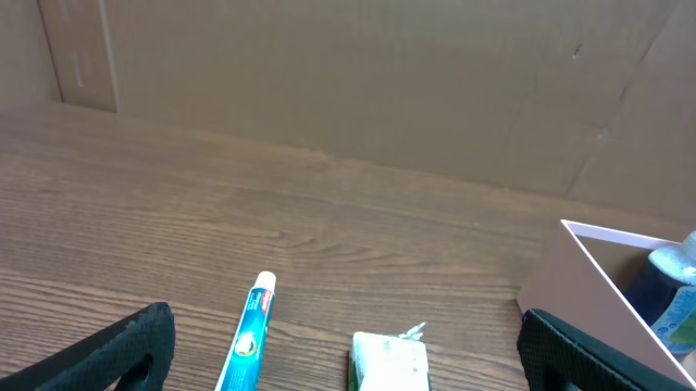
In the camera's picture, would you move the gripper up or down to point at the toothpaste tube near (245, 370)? down
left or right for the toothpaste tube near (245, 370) left
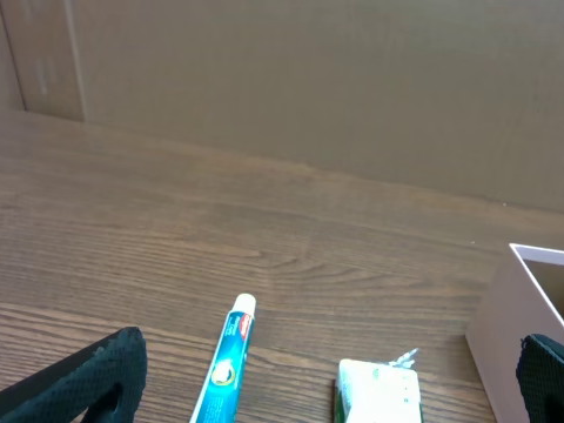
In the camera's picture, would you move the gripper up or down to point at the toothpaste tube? down
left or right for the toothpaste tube left
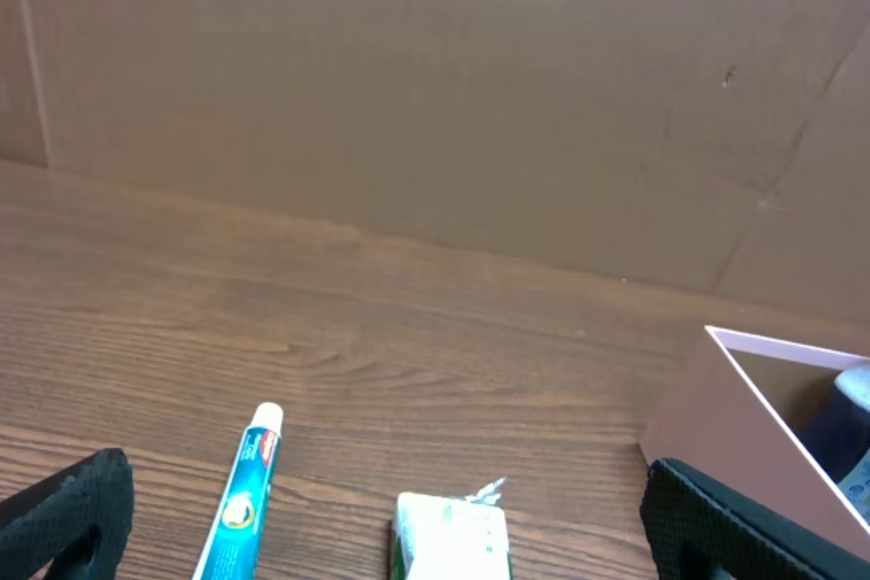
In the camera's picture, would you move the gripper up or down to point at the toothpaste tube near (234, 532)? down
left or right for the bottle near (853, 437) right
